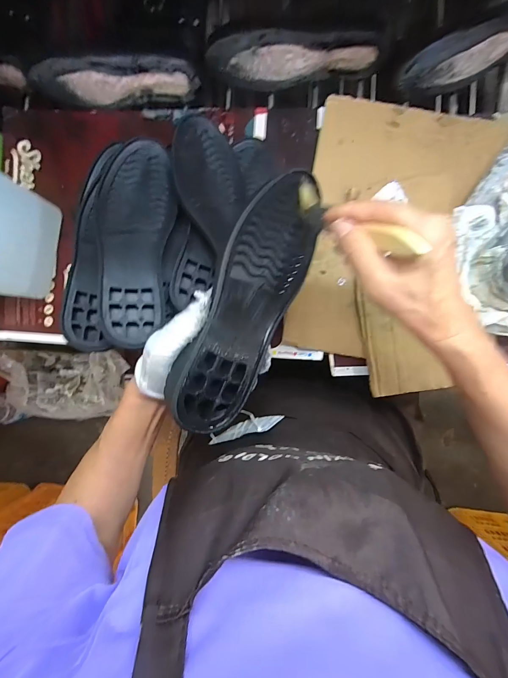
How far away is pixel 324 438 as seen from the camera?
388mm

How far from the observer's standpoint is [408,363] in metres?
0.390

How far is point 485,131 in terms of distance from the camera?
396 millimetres

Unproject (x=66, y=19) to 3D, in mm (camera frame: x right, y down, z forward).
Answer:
(-306, -522, 518)

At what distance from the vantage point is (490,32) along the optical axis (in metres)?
0.367

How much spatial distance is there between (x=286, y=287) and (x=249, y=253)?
5.0 cm

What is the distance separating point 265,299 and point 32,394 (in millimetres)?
1092

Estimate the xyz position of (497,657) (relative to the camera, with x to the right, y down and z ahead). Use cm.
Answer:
(12.1, 15.9, 15.8)

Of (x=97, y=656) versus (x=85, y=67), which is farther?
(x=85, y=67)

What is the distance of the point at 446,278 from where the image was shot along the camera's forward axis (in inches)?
8.45

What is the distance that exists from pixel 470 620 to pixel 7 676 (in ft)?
0.803

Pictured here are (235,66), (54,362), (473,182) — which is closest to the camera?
(473,182)

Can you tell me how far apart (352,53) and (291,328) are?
1.205 feet

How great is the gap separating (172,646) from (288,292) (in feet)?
0.804

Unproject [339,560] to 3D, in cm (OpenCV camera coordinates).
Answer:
(5.1, 13.3, 19.1)

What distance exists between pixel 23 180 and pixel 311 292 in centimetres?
44.0

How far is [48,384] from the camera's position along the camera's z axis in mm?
1045

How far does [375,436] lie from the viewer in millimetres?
421

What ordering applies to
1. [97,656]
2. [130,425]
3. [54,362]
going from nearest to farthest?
1. [97,656]
2. [130,425]
3. [54,362]

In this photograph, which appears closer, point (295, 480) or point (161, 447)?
point (295, 480)

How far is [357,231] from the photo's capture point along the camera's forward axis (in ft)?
0.763

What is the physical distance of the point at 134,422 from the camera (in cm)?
29.8

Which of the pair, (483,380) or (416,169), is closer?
(483,380)
